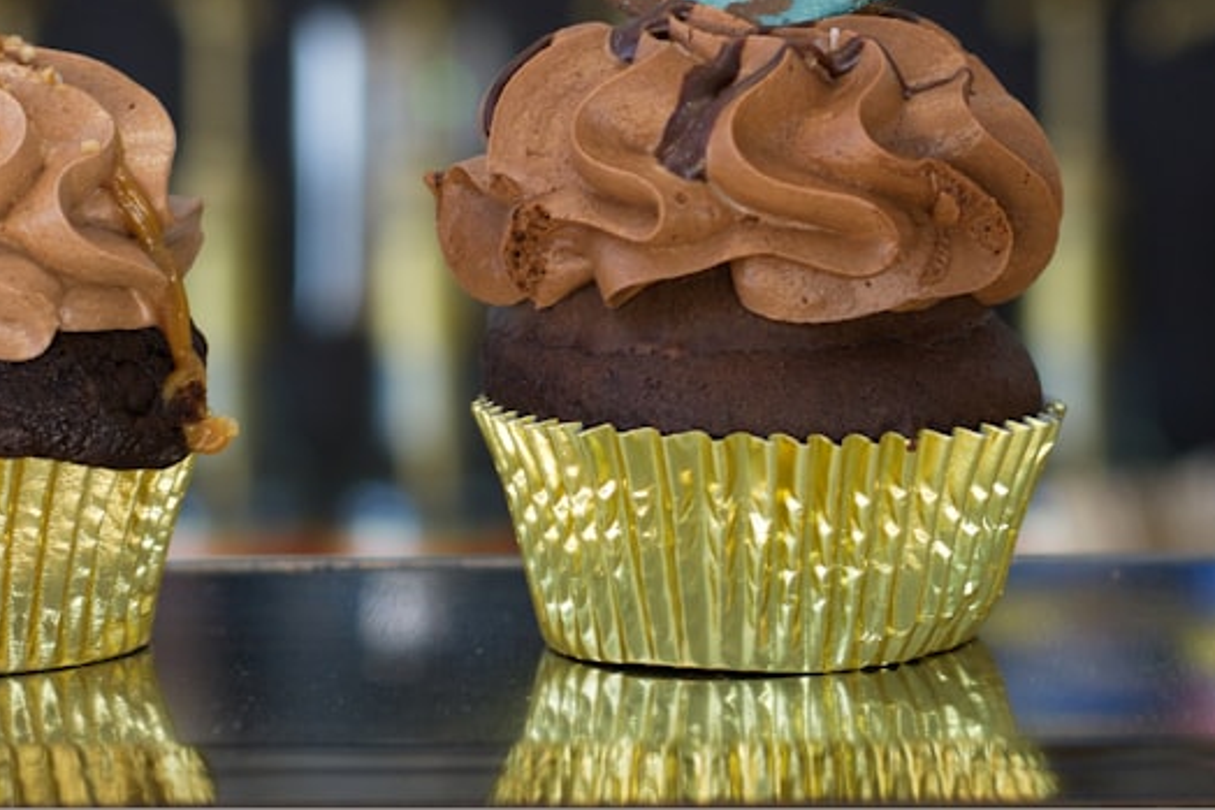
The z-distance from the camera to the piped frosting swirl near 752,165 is 23.5 in.
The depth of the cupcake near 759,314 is 23.7 in.
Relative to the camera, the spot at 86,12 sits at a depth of 36.2 in.
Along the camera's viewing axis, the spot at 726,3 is 24.5 in out.
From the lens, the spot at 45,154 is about 23.8 in away.
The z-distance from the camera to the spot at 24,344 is 23.3 in.
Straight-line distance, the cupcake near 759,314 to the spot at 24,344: 3.4 in.
